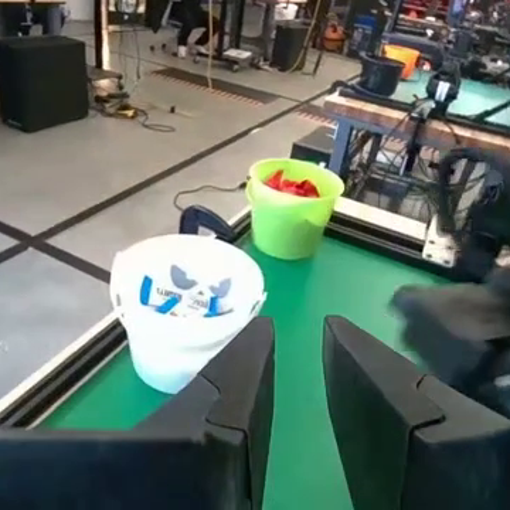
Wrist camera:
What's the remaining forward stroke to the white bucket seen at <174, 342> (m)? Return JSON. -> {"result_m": 0.269}
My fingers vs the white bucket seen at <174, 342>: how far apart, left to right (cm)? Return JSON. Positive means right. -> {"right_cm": -8.9}
